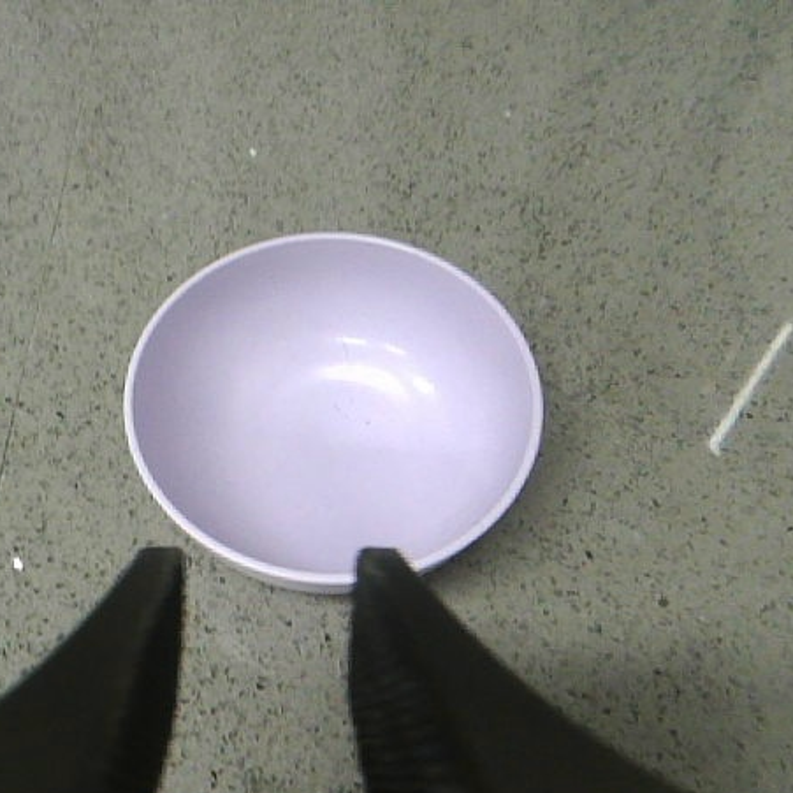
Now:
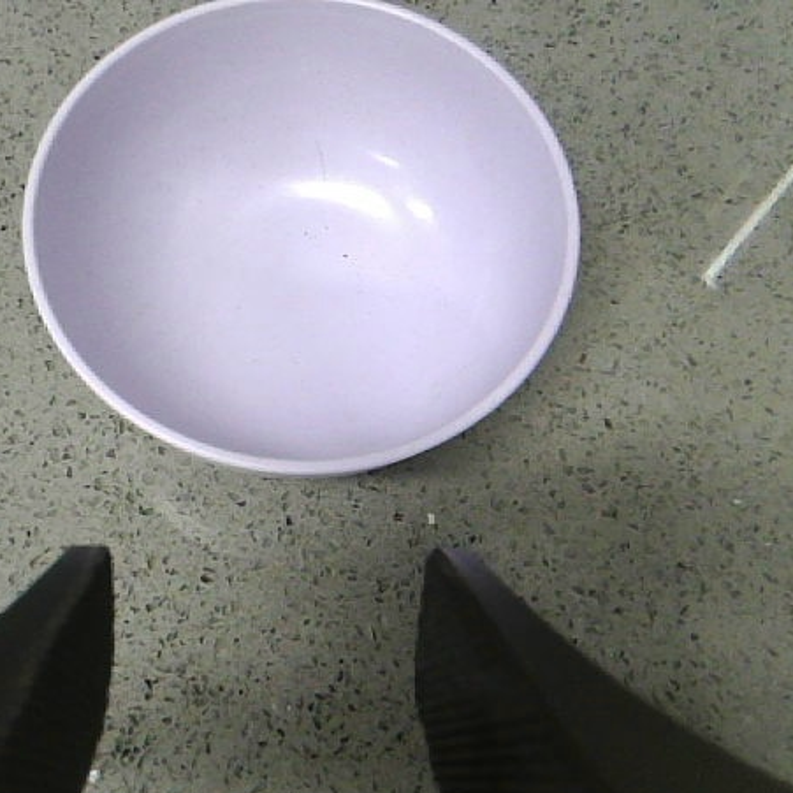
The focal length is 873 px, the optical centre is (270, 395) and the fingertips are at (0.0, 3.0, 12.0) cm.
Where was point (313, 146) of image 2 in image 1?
[339, 341]
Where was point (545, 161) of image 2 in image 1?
[513, 347]
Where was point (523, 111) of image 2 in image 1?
[493, 311]
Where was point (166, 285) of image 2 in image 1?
[226, 446]
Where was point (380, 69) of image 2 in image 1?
[387, 284]
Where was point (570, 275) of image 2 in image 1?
[536, 431]
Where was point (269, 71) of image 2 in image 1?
[305, 287]
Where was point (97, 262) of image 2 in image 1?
[175, 429]
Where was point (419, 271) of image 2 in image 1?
[425, 433]
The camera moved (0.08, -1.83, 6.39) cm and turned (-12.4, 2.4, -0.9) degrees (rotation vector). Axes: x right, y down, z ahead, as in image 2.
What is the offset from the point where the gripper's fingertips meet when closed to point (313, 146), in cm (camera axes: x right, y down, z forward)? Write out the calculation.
Match in image 1: (339, 341)
Lens distortion: small
Without the rotation = (339, 341) rotated by (12.4, -2.4, 0.9) degrees = (306, 147)
Parallax in x = 306 - 313 = -7 px, too small to triangulate
Depth by eye ~ 26.2 cm
Right of the camera = (x - centre x) * depth / focal length = (313 - 270) * 26.2 / 873 = 1.3 cm
Down from the camera = (y - centre y) * depth / focal length = (146 - 395) * 26.2 / 873 = -7.5 cm
From the fingertips = (right, down, depth) - fingertips = (1.3, -7.5, 26.2) - (0.0, 3.0, 12.0) = (1.3, -10.5, 14.2) cm
Between the fingers? no
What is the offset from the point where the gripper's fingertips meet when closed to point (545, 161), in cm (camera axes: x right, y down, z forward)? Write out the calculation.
Match in image 1: (513, 347)
Lens distortion: small
Without the rotation = (513, 347) rotated by (12.4, -2.4, 0.9) degrees = (484, 157)
Parallax in x = 484 - 545 = -61 px
Pixels from centre = 484 - 270 = 214 px
Depth = (focal length * move right - pixels from centre * move ahead) / parallax = (873 * 0.08 - 214 * 6.39) / (-61) = (69.84 - 1367.46) / (-61) = -1297.62 / (-61) = 21.3 cm
Right of the camera = (x - centre x) * depth / focal length = (545 - 270) * 21.3 / 873 = 6.7 cm
Down from the camera = (y - centre y) * depth / focal length = (161 - 395) * 21.3 / 873 = -5.7 cm
From the fingertips = (right, down, depth) - fingertips = (6.7, -5.7, 21.3) - (0.0, 3.0, 12.0) = (6.7, -8.7, 9.3) cm
Between the fingers? no
